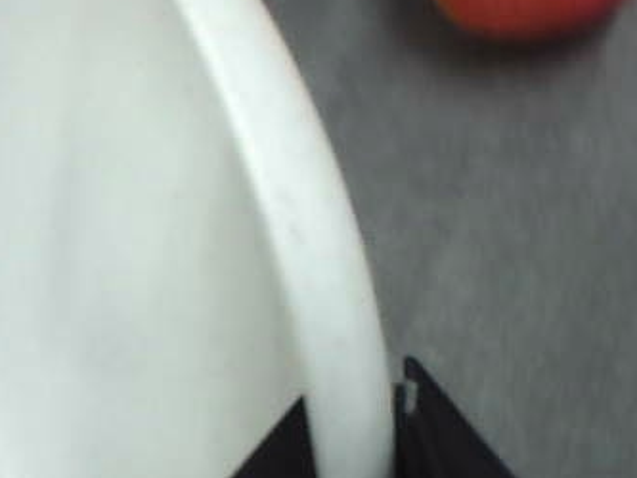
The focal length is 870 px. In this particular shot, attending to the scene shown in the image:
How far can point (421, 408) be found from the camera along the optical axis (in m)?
0.110

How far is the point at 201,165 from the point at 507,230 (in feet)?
0.508

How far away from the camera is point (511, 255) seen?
0.895 ft

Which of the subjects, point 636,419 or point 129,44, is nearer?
point 129,44

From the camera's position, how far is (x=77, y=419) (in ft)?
0.657

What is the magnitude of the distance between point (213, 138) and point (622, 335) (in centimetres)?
16.3

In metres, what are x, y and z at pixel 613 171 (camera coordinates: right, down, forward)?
(0.093, -0.021, 0.270)

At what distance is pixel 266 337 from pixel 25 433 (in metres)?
0.101

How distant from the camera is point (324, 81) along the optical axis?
1.043ft

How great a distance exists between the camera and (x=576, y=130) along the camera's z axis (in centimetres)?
27.8

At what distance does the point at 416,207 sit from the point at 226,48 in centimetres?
21.0

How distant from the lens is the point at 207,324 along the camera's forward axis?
0.154 metres

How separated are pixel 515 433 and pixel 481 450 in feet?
0.543

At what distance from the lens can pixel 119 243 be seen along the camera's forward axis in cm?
17.4

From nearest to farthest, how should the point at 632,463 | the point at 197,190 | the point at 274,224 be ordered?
the point at 274,224 < the point at 197,190 < the point at 632,463

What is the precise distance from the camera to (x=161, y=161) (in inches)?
6.05

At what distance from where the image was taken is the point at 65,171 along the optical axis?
7.24 inches

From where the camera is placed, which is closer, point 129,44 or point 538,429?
point 129,44

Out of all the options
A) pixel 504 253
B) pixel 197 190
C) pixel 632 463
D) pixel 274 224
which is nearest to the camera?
pixel 274 224

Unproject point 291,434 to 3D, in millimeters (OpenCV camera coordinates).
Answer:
(-3, 23, 104)

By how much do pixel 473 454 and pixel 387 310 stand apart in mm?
184

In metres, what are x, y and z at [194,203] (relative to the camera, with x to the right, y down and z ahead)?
(-0.021, -0.006, 0.149)

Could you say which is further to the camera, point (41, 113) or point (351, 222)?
point (41, 113)
